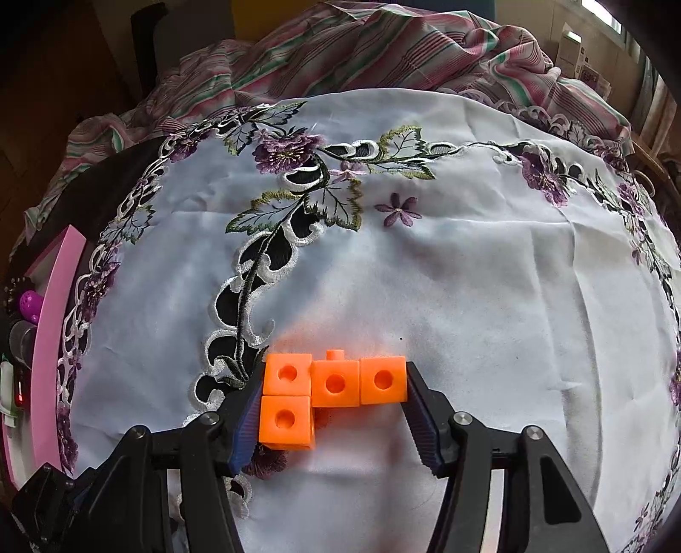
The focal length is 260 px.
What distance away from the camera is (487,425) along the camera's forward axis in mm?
100

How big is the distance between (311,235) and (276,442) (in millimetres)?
115

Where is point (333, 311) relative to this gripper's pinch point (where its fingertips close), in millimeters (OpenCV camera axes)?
(-2, -29, 5)

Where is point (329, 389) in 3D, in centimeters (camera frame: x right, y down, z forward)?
(-0.2, 3.8, 10.4)

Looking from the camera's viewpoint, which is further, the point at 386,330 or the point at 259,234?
the point at 259,234

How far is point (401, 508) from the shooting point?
0.287 ft

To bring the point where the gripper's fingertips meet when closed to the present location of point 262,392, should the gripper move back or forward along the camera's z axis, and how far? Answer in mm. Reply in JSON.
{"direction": "back", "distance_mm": 31}

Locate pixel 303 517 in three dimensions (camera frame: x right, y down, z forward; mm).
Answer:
(-15, 103, 89)

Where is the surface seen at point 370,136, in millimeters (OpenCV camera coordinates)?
(31, -140, 195)

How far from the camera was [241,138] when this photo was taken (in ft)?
0.700

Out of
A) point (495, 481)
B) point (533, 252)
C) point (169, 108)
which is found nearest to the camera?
point (495, 481)

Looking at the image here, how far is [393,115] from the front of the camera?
0.203m

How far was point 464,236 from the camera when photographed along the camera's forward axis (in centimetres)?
14.2

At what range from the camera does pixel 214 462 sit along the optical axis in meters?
0.058

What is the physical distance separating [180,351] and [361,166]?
17.6 cm

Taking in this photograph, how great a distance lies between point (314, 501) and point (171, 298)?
142 mm

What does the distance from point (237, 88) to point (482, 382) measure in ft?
1.909

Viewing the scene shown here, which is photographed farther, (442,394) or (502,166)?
(502,166)

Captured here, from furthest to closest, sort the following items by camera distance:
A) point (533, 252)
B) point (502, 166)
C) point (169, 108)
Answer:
1. point (169, 108)
2. point (502, 166)
3. point (533, 252)

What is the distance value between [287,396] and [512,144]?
0.882ft

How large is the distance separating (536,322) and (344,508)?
141 millimetres

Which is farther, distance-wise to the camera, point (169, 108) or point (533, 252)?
point (169, 108)

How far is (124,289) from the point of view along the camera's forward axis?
15.0cm

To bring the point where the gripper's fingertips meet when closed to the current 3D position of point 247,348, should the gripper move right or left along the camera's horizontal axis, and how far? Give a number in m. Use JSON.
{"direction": "left", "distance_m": 0.046}

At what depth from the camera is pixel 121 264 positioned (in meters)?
0.162

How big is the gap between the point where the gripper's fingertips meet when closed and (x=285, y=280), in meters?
0.055

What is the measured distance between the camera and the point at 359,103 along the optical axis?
21.4cm
